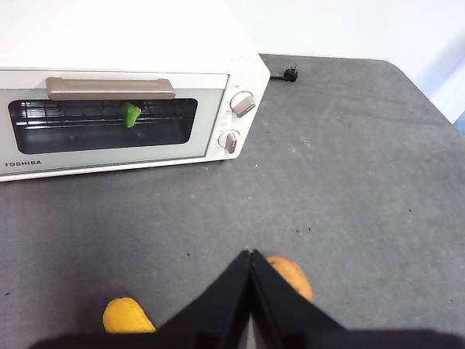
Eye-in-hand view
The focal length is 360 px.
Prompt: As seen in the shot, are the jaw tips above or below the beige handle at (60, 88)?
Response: Below

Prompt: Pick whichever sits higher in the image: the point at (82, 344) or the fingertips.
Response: The fingertips

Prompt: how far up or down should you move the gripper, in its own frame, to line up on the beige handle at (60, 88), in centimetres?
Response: 3.9 centimetres up

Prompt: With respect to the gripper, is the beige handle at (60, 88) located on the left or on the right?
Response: Left

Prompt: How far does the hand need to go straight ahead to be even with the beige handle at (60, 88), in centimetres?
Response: 27.8 centimetres

